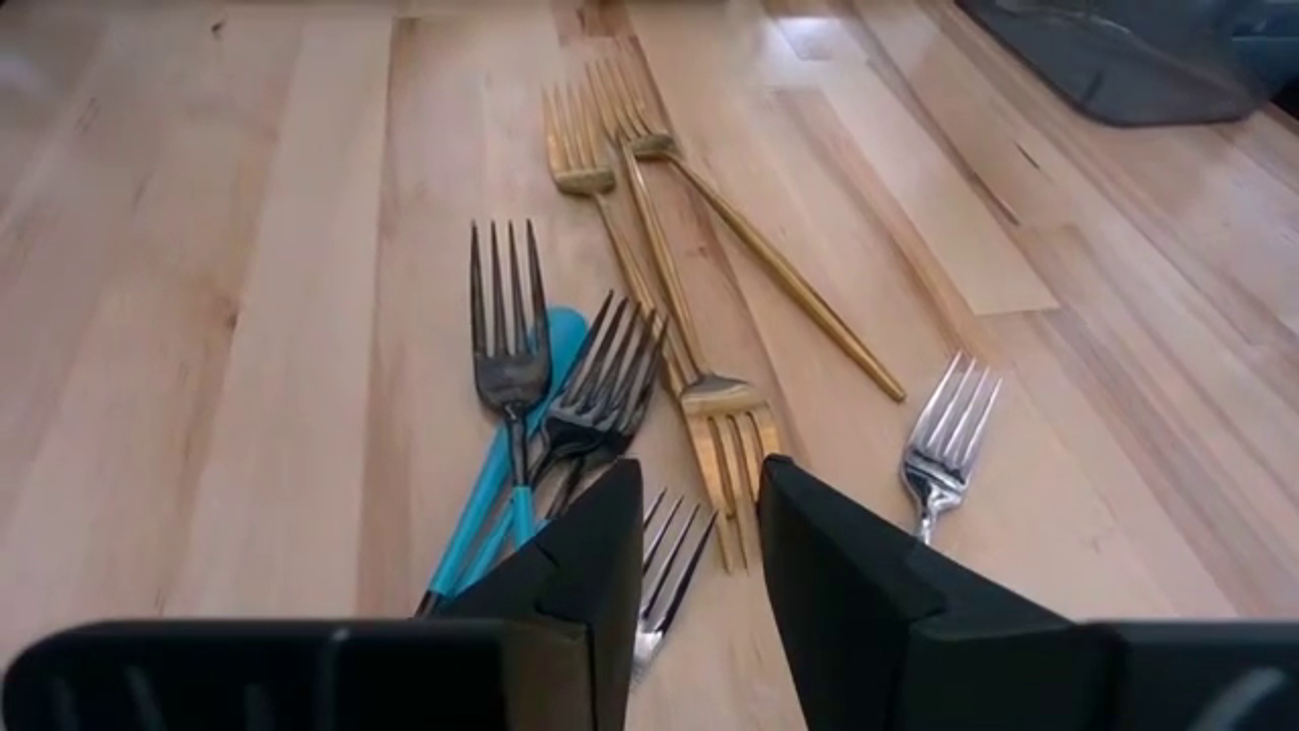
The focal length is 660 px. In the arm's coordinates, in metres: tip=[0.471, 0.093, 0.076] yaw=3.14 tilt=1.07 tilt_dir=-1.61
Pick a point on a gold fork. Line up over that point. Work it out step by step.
Gold fork: pixel (646, 139)
Spot straight below the gripper: (663, 646)
Offset right in the picture ≈ -0.005 m
Offset up in the picture ≈ 0.229 m
Picture right, in the arm's axes = (cos(yaw), sin(yaw)) = (cos(3.14), sin(3.14)) = (-1.000, 0.002)
Picture up, in the arm's axes = (-sin(yaw), cos(yaw)) = (-0.002, -1.000)
Move = offset right × picture right + offset up × picture up = -0.005 × (-1.000, 0.002) + 0.229 × (-0.002, -1.000) = (0.005, -0.229) m
Target = tip + move = (0.471, 0.093) + (0.005, -0.229) = (0.476, -0.136) m
Length of the move = √(0.005² + (-0.229)²) = 0.229 m
Lined up already (within 0.02 m)? 0.229 ≥ 0.02, so no
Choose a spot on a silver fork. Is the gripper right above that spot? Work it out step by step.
Silver fork: pixel (944, 443)
Spot straight below the gripper: (663, 646)
Offset right in the picture ≈ 0.096 m
Offset up in the picture ≈ 0.068 m
Picture right, in the arm's axes = (cos(yaw), sin(yaw)) = (cos(3.14), sin(3.14)) = (-1.000, 0.002)
Picture up, in the arm's axes = (-sin(yaw), cos(yaw)) = (-0.002, -1.000)
Move = offset right × picture right + offset up × picture up = 0.096 × (-1.000, 0.002) + 0.068 × (-0.002, -1.000) = (-0.096, -0.068) m
Target = tip + move = (0.471, 0.093) + (-0.096, -0.068) = (0.375, 0.025) m
Length of the move = √((-0.096)² + (-0.068)²) = 0.118 m
Lined up (within 0.02 m)? 0.118 ≥ 0.02, so no
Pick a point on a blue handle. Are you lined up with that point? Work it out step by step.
Blue handle: pixel (565, 321)
Spot straight below the gripper: (663, 646)
Offset right in the picture ≈ -0.034 m
Offset up in the picture ≈ 0.109 m
Picture right, in the arm's axes = (cos(yaw), sin(yaw)) = (cos(3.14), sin(3.14)) = (-1.000, 0.002)
Picture up, in the arm's axes = (-sin(yaw), cos(yaw)) = (-0.002, -1.000)
Move = offset right × picture right + offset up × picture up = -0.034 × (-1.000, 0.002) + 0.109 × (-0.002, -1.000) = (0.034, -0.109) m
Target = tip + move = (0.471, 0.093) + (0.034, -0.109) = (0.505, -0.016) m
Length of the move = √(0.034² + (-0.109)²) = 0.114 m
Lined up (within 0.02 m)? 0.114 ≥ 0.02, so no
